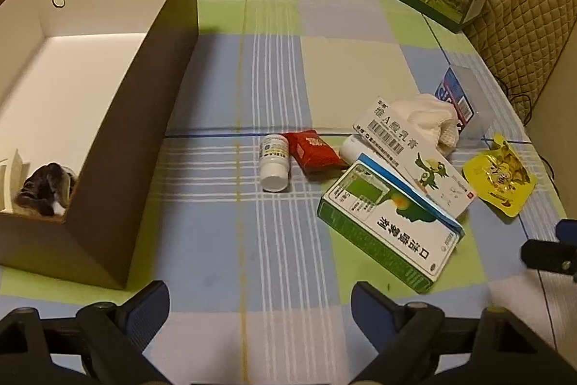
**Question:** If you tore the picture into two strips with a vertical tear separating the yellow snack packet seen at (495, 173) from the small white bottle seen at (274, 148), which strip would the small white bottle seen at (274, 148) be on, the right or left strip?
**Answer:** left

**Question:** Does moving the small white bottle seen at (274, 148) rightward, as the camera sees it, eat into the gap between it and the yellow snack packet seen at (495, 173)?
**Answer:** yes

